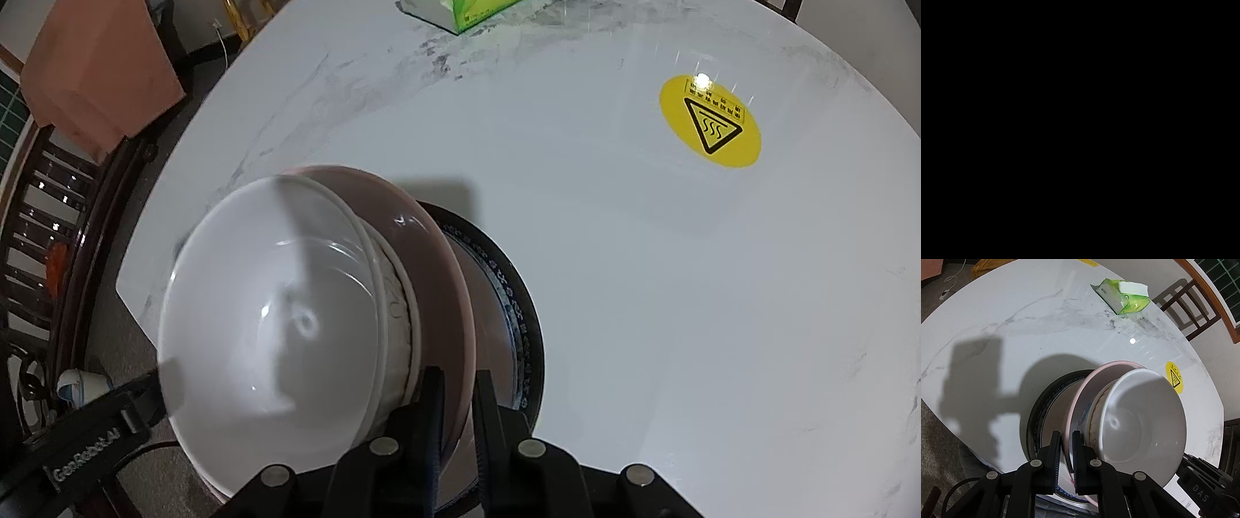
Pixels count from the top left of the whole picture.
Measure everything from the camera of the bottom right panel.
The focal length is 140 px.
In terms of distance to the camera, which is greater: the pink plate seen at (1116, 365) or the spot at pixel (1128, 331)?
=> The spot at pixel (1128, 331) is further away.
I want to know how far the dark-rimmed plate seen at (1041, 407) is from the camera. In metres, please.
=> That's 0.166 metres.
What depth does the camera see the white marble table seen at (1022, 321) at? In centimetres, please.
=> 22.9 centimetres.
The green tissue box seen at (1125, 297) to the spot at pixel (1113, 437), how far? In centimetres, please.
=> That's roughly 31.8 centimetres.
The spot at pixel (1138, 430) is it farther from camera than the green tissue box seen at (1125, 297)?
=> No
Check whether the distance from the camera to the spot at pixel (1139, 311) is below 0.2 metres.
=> No
